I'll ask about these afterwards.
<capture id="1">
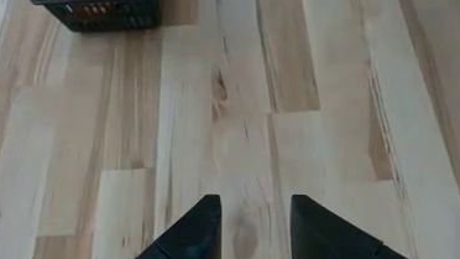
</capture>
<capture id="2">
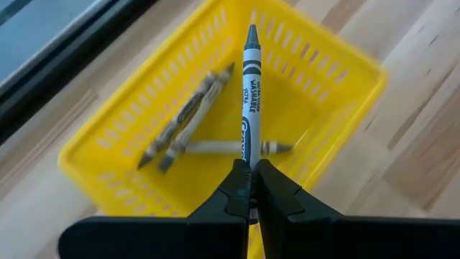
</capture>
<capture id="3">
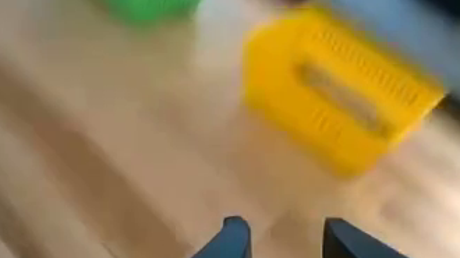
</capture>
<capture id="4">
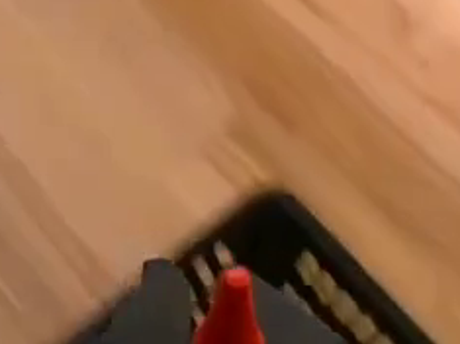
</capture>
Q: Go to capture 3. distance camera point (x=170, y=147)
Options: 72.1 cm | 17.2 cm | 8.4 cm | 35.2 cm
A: 35.2 cm
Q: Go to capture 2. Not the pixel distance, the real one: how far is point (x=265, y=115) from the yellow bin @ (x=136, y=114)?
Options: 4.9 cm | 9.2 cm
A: 9.2 cm
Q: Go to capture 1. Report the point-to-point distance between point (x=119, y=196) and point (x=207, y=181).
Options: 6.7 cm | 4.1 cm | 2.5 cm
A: 6.7 cm
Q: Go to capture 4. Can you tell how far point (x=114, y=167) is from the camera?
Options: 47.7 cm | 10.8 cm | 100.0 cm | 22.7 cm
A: 22.7 cm
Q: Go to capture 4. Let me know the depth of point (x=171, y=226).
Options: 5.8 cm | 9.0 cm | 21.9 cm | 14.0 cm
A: 21.9 cm
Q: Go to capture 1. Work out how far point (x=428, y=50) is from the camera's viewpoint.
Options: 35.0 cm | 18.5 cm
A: 35.0 cm
